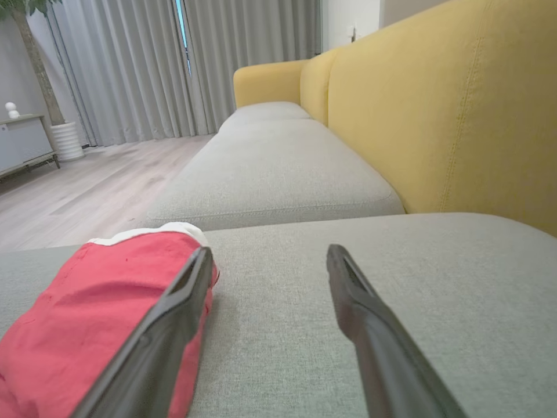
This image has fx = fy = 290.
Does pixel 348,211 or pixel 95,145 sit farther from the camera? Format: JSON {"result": "pixel 95,145"}
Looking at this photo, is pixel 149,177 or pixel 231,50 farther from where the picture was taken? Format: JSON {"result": "pixel 231,50"}
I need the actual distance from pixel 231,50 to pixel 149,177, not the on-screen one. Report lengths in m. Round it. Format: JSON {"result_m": 2.0}
